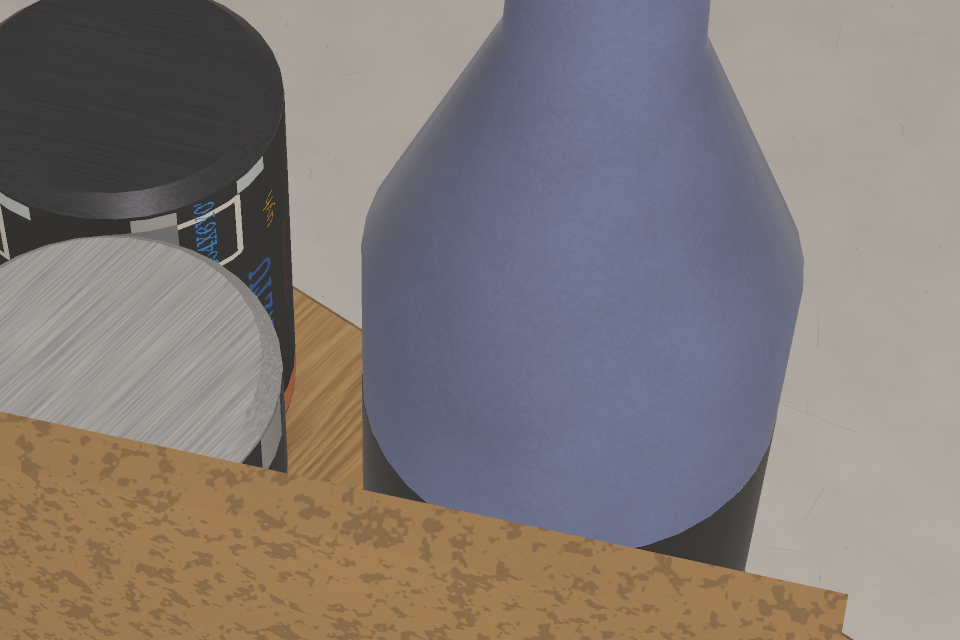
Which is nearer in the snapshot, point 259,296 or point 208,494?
point 208,494

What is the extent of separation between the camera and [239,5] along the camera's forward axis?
1.597 m

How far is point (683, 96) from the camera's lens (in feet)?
1.228

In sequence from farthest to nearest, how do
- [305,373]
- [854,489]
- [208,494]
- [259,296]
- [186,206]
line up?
[854,489]
[305,373]
[259,296]
[186,206]
[208,494]

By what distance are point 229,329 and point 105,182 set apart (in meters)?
0.050

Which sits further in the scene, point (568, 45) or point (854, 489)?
point (854, 489)

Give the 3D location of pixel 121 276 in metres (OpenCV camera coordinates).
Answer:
(-0.075, -0.009, 0.512)

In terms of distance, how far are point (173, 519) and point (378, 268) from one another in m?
0.078

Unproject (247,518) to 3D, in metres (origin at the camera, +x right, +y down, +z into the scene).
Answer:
(-0.032, 0.028, 0.342)

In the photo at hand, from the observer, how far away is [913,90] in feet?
5.141

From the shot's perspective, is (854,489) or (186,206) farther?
(854,489)

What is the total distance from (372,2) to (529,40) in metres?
1.249

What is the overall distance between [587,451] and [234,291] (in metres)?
0.133

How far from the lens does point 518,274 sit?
386 millimetres

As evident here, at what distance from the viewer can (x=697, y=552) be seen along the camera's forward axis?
1.433 feet

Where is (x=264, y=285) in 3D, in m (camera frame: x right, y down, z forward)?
(-0.050, -0.008, 0.574)

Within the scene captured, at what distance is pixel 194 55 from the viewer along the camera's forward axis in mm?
554

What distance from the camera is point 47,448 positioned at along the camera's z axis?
0.349 meters

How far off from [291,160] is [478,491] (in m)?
1.109

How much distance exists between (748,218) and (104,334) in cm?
16.3

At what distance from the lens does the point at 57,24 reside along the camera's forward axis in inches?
21.99

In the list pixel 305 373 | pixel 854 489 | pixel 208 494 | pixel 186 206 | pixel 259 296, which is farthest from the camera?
pixel 854 489

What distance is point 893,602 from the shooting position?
132.1 cm
